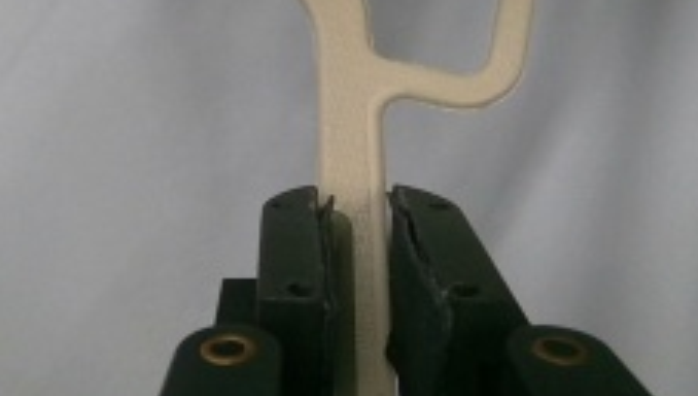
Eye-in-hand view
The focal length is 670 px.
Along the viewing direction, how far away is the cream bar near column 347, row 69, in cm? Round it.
11 centimetres
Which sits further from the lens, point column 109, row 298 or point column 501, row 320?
point column 109, row 298
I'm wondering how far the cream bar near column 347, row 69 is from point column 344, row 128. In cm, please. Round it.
1 centimetre
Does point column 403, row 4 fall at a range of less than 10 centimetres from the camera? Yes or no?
no
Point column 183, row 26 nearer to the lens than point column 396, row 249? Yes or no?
no
